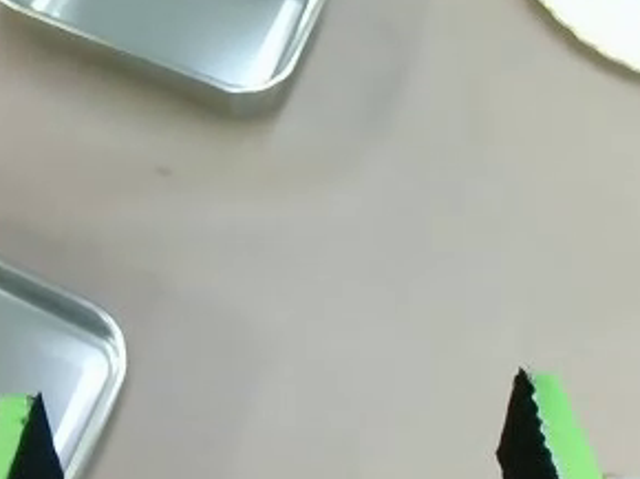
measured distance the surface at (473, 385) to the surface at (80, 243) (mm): 231
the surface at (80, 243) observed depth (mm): 428
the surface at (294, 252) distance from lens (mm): 442
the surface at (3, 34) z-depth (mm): 452
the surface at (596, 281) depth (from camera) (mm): 458
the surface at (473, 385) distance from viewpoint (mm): 435
